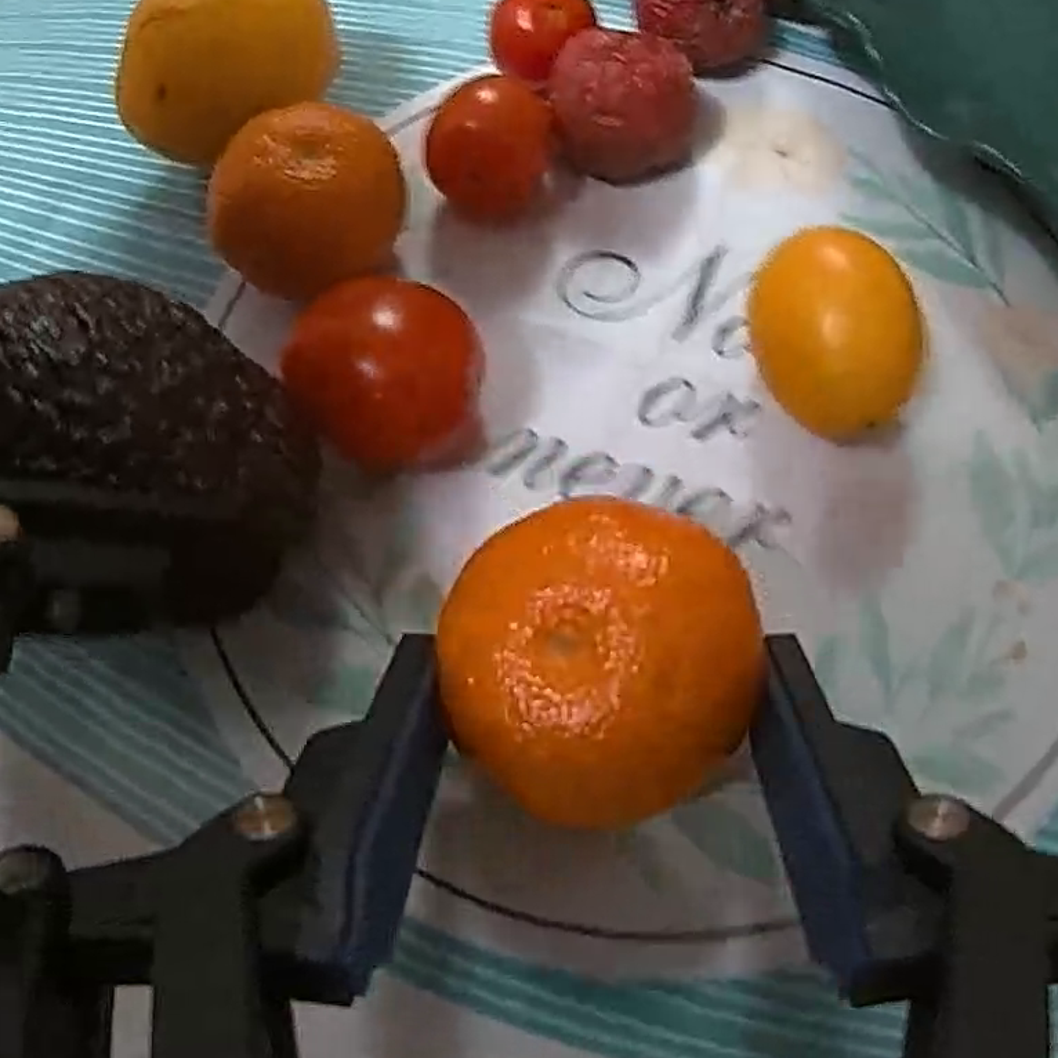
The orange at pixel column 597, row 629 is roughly 1.7 inches across.
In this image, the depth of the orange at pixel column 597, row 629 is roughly 3.9 inches.
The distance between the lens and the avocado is 4.0 inches.
